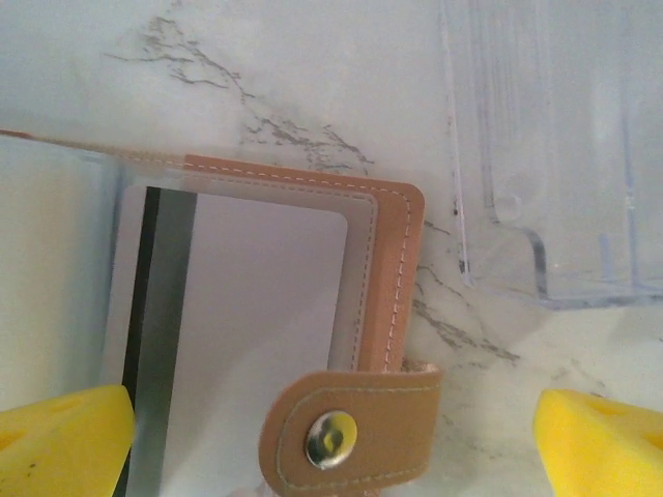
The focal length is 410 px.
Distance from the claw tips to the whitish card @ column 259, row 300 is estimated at 3.0 centimetres.
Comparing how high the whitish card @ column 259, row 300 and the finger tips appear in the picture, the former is higher.
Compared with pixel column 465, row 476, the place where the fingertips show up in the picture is higher.
